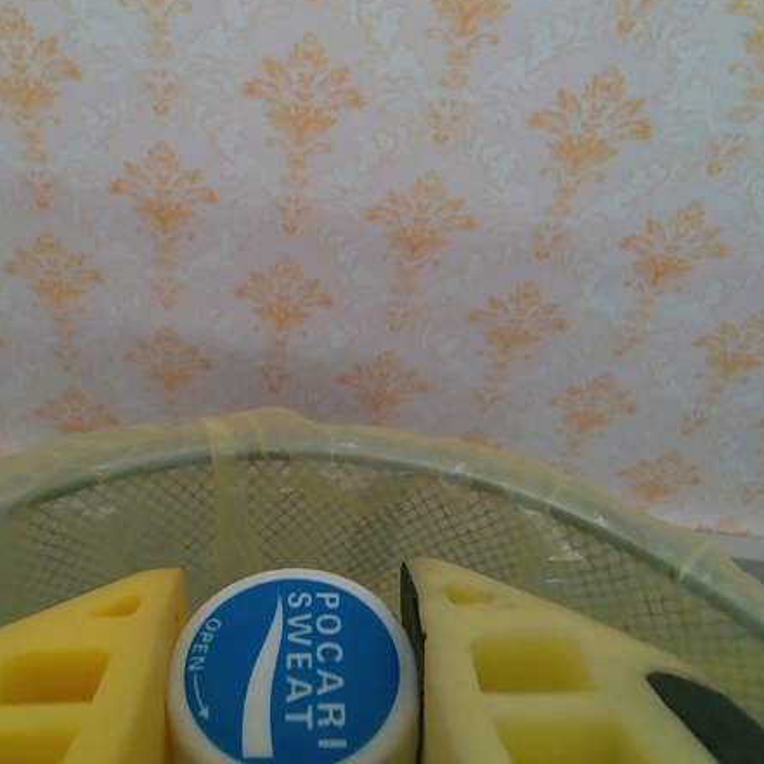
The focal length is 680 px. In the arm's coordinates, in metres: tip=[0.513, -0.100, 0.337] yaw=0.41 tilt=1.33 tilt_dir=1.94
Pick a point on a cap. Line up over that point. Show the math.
Cap: at (293, 674)
Going straight down, the gripper lands at: (303, 601)
Error right in the image ≈ -0.003 m
Error up in the image ≈ -0.016 m
Image right, in the arm's axes = (cos(yaw), sin(yaw)) = (cos(0.41), sin(0.41)) = (0.917, 0.399)
Image up, in the arm's axes = (-sin(yaw), cos(yaw)) = (-0.399, 0.917)
Move = error right × image right + error up × image up = -0.003 × (0.917, 0.399) + (-0.016) × (-0.399, 0.917) = (0.004, -0.016) m
New position = tip + move = (0.513, -0.100) + (0.004, -0.016) = (0.517, -0.116) m
Distance to move = √(0.004² + (-0.016)²) = 0.016 m
Lined up to begin with (within 0.02 m)? 0.016 < 0.02, so yes
